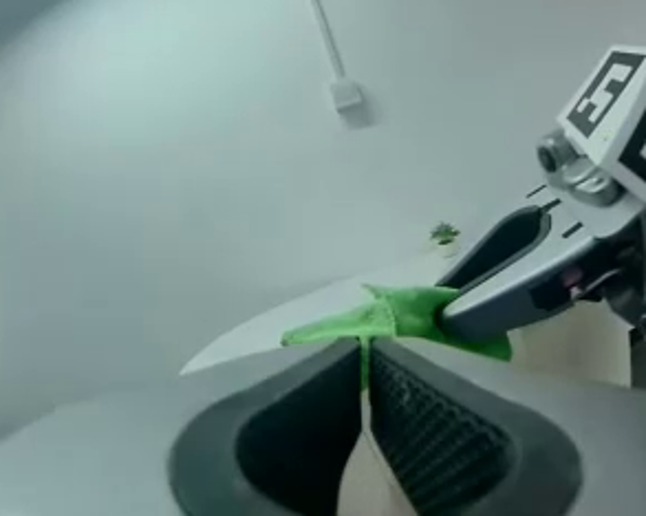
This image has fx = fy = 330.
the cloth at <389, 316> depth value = 0.176 metres.
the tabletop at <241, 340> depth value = 0.942 metres.
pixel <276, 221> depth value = 1.108 metres.
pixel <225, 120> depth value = 1.035 metres.
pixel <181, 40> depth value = 0.974 metres.
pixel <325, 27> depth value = 0.922 metres.
